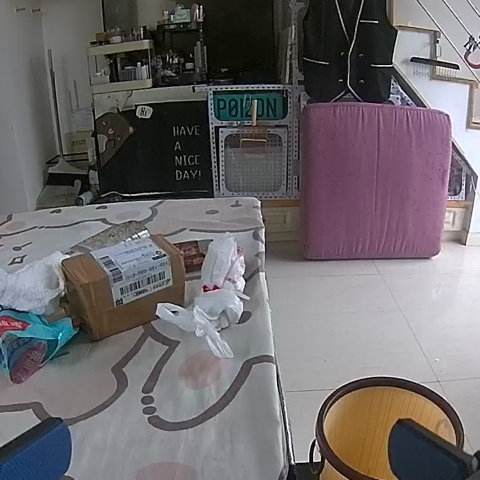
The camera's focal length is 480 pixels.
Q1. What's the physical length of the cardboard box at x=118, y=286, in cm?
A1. 13.5 cm.

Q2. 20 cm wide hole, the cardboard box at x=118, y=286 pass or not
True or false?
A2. True.

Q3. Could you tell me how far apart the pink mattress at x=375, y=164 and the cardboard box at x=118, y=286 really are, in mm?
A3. 1877 mm.

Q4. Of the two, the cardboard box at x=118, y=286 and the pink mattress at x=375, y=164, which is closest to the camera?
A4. The cardboard box.

